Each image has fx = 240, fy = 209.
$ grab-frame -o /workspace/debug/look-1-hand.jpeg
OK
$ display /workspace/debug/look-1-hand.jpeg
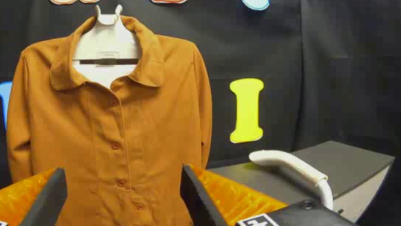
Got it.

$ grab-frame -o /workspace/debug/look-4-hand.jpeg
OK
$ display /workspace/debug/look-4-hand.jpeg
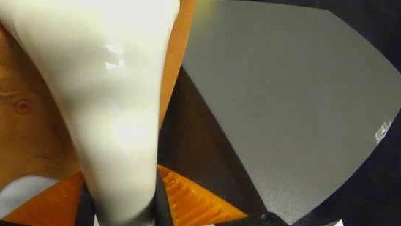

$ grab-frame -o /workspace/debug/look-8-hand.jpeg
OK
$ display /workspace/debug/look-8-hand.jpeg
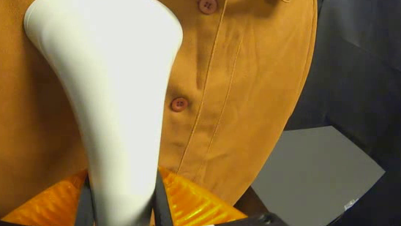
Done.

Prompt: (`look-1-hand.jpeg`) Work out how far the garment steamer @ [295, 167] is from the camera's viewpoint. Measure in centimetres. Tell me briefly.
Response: Maybe 54.4cm.

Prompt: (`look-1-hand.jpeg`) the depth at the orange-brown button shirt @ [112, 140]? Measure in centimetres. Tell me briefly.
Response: The depth is 43.6cm.

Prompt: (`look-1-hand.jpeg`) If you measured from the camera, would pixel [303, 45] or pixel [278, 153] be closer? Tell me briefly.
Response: Pixel [278, 153] is closer to the camera.

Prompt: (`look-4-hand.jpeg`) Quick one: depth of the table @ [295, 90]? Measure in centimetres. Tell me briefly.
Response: It's roughly 22.7cm from the lens.

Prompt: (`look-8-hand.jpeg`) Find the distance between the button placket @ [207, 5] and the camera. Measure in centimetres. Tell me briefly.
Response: That's 16.9cm.

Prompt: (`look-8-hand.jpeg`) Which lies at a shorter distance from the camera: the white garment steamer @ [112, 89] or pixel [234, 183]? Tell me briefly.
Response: The white garment steamer @ [112, 89] is nearer.

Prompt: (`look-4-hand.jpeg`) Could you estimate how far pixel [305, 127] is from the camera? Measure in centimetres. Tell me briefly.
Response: Somewhere near 19.9cm.

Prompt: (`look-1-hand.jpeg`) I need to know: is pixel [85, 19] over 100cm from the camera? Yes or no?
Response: no

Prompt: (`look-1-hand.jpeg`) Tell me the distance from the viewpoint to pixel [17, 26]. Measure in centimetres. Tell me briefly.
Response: 61.6cm or so.

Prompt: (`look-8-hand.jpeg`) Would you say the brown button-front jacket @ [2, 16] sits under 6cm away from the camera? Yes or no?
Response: no

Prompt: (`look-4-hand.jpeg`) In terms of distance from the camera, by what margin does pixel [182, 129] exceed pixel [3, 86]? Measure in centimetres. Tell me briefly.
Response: Pixel [182, 129] is farther by 11.3cm.

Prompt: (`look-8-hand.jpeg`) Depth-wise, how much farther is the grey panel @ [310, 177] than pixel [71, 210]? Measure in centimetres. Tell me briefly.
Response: The gap is 33.6cm.

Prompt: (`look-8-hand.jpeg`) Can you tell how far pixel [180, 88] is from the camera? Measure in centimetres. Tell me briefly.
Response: Roughly 19.9cm.

